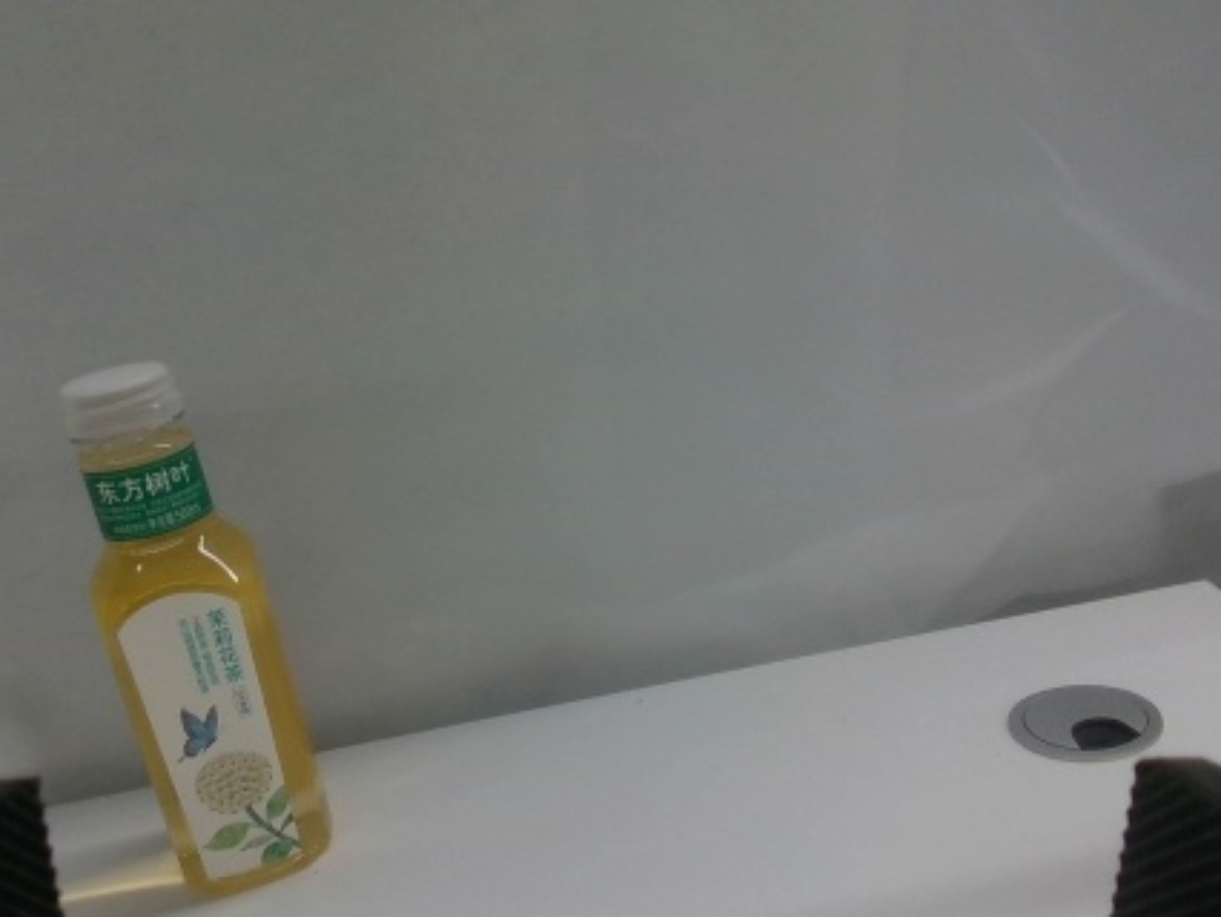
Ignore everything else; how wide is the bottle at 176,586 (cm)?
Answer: 6.2 centimetres
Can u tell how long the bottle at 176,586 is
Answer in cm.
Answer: 21.2 centimetres
